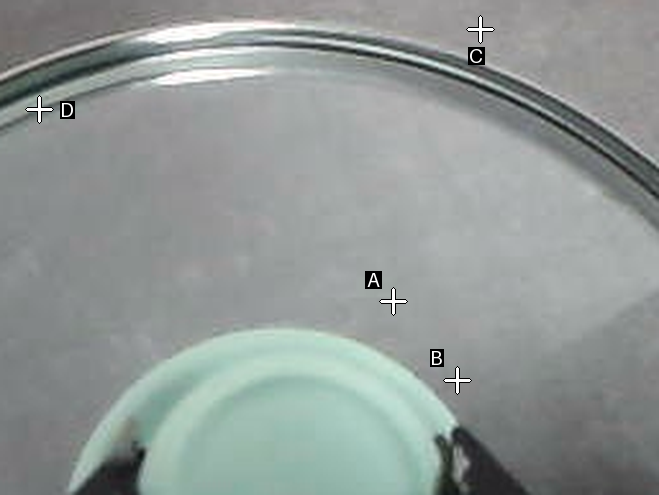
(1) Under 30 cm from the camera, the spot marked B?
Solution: No.
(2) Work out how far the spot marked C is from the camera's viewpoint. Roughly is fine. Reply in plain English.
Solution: From the lens, the spot marked C is about 47 cm away.
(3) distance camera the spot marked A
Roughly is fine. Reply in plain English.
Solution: From the viewpoint of this photo, the spot marked A is 42 cm away.
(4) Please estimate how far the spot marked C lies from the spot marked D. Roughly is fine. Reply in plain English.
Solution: A straight line from the spot marked C to the spot marked D would be 33 cm long.
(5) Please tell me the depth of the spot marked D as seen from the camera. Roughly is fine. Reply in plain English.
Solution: The scene depth at the spot marked D is 16 cm.
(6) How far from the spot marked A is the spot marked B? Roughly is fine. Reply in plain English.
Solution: The actual distance between the spot marked B and the spot marked A is close to 4 cm.
